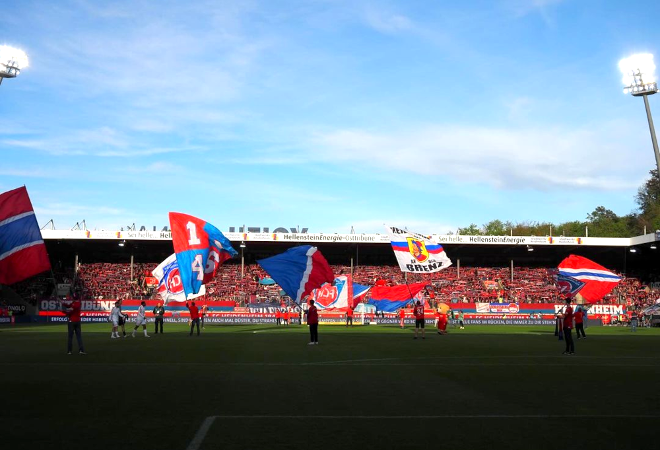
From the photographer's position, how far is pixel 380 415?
10445 mm

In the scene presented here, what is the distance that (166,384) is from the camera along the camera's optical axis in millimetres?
14125

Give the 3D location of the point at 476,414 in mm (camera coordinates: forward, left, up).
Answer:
(10625, -2340, -3018)

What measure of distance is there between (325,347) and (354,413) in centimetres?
1496

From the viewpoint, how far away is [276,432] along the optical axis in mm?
9141

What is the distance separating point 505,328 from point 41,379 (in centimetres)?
4278

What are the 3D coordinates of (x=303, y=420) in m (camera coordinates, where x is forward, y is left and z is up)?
(10.04, 0.40, -2.94)

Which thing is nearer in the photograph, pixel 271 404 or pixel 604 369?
pixel 271 404

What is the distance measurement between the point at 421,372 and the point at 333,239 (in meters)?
59.1

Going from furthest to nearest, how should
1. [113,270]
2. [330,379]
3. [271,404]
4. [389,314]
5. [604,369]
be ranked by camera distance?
[113,270] > [389,314] > [604,369] > [330,379] > [271,404]

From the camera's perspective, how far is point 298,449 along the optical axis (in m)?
8.19

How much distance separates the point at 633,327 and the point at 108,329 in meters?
36.2

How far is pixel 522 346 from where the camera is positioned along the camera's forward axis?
26875 mm

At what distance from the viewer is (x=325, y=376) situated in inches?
614

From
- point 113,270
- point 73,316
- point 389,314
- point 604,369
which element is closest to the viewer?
point 604,369

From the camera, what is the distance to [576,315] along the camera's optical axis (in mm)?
28953

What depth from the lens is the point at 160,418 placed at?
33.3 ft

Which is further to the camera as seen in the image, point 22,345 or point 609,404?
point 22,345

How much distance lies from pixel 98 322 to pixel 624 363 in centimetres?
5001

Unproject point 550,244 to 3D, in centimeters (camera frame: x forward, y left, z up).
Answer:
(7731, -2552, -222)

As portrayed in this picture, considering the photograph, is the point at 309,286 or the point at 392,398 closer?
the point at 392,398

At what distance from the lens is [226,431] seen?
362 inches

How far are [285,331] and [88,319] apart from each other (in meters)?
27.6
